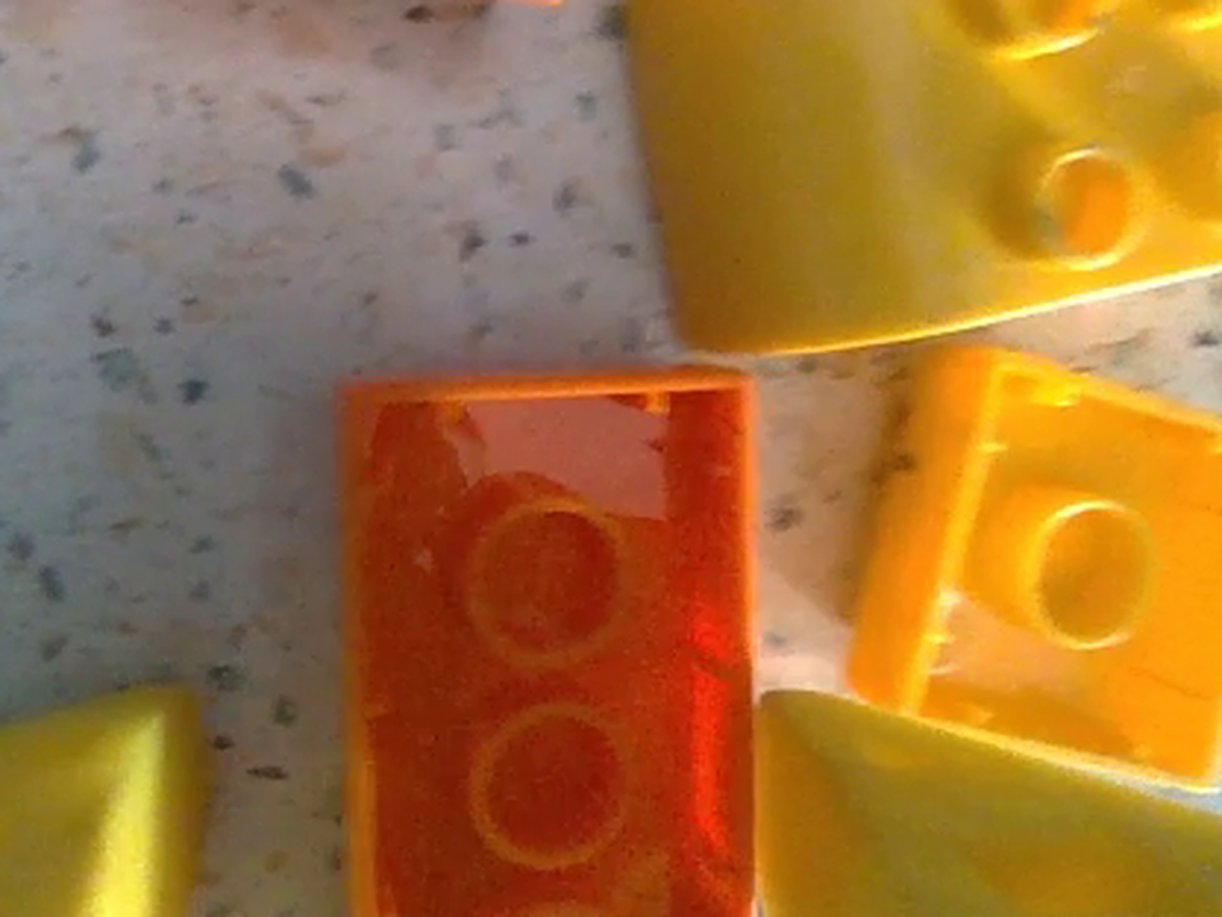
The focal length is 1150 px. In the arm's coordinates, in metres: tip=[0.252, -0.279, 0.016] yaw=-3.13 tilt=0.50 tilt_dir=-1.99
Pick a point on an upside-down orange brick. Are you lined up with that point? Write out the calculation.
Upside-down orange brick: at (547, 683)
Going straight down, the gripper lands at: (473, 747)
Offset right in the picture ≈ 0.005 m
Offset up in the picture ≈ 0.007 m
Picture right, in the arm's axes = (cos(yaw), sin(yaw)) = (cos(-3.13), sin(-3.13)) = (-1.000, -0.012)
Picture up, in the arm's axes = (-sin(yaw), cos(yaw)) = (0.012, -1.000)
Move = offset right × picture right + offset up × picture up = 0.005 × (-1.000, -0.012) + 0.007 × (0.012, -1.000) = (-0.005, -0.007) m
Target = tip + move = (0.252, -0.279) + (-0.005, -0.007) = (0.247, -0.286) m
Distance to move = √((-0.005)² + (-0.007)²) = 0.009 m
Lined up (within 0.02 m)? 0.009 < 0.02, so yes
